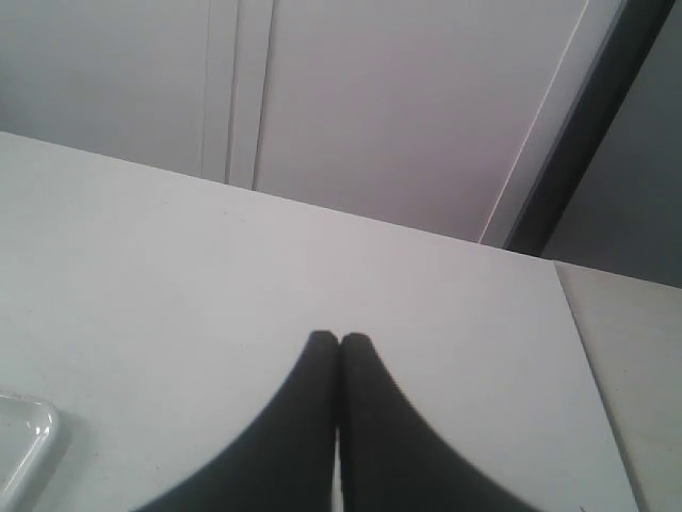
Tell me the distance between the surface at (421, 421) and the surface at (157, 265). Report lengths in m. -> 0.532 m.
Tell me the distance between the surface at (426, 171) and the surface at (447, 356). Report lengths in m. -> 0.650 m.
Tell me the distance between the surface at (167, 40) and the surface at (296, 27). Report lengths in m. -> 0.269 m.
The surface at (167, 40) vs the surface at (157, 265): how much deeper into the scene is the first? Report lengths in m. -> 0.499 m.
